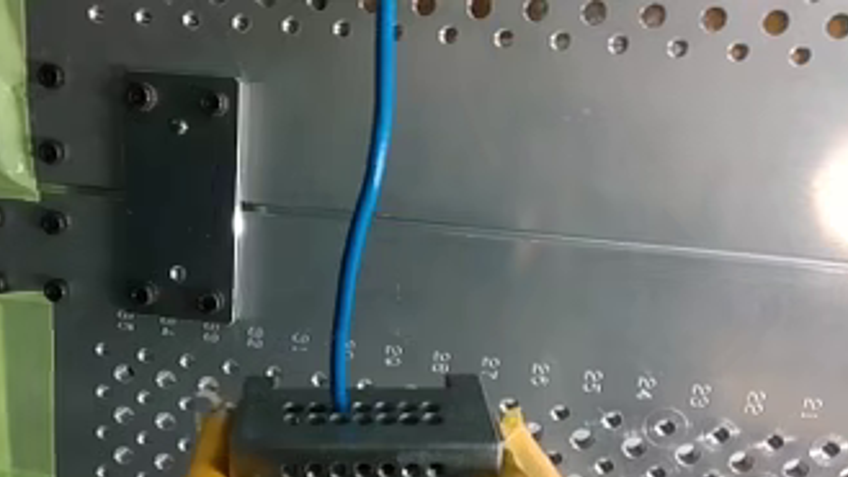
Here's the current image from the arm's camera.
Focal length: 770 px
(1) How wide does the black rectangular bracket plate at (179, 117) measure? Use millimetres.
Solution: around 47 mm
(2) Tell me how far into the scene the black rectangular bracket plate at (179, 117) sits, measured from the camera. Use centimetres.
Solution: around 31.0 cm
